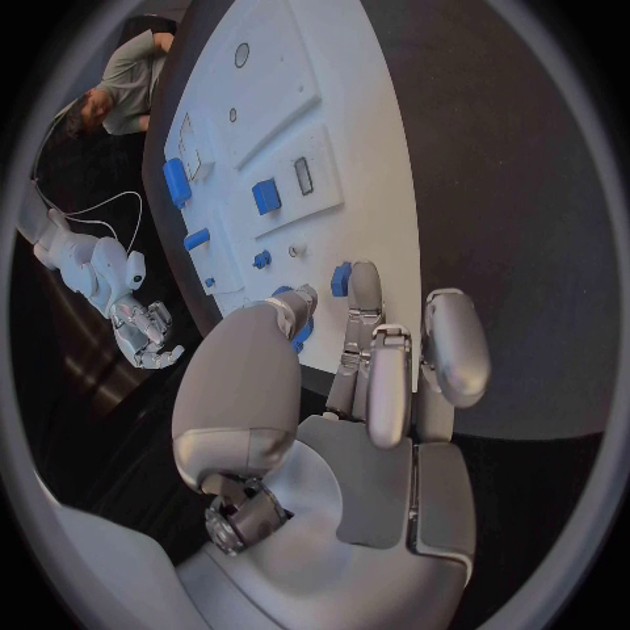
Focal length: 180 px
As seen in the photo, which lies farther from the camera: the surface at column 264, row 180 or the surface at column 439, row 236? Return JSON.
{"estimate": "surface at column 264, row 180"}
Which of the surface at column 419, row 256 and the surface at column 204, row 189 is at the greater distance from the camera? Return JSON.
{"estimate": "surface at column 204, row 189"}
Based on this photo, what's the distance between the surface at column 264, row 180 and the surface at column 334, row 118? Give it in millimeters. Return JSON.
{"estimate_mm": 76}
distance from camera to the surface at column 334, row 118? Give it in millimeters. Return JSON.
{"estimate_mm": 95}
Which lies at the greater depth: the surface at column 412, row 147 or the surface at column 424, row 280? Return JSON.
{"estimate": "surface at column 424, row 280"}
